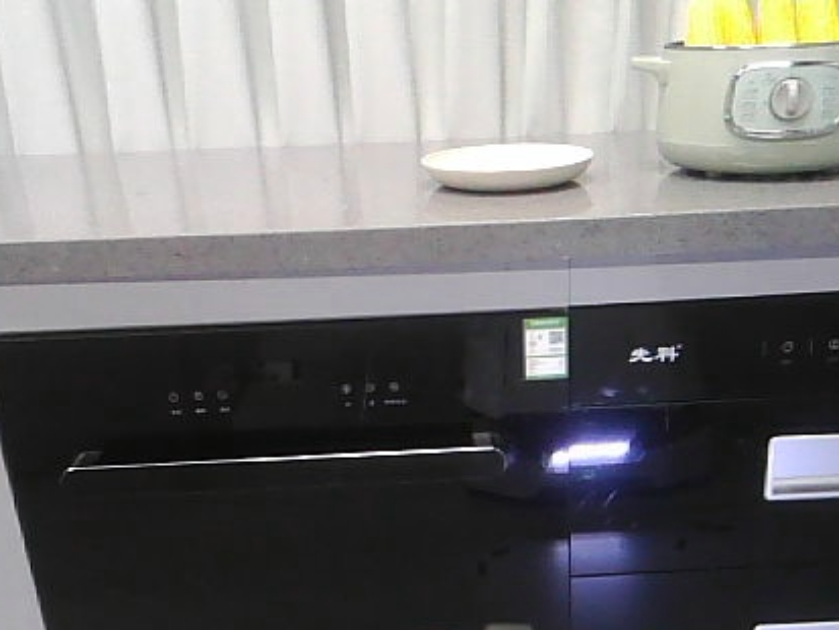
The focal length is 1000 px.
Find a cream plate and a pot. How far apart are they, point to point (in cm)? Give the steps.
Cream plate: at (504, 173), depth: about 105.8 cm
Pot: at (766, 106), depth: about 102.1 cm
Difference in the image plane: about 26.9 cm
Depth difference = 105.8 - 102.1 = 3.7 cm
Distance = sqrt(difference in the image plane^2 + depth difference^2) = sqrt(26.9^2 + 3.7^2) = 27.2 cm
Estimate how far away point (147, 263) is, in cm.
96.3
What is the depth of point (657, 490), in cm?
108.6
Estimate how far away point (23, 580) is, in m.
1.094
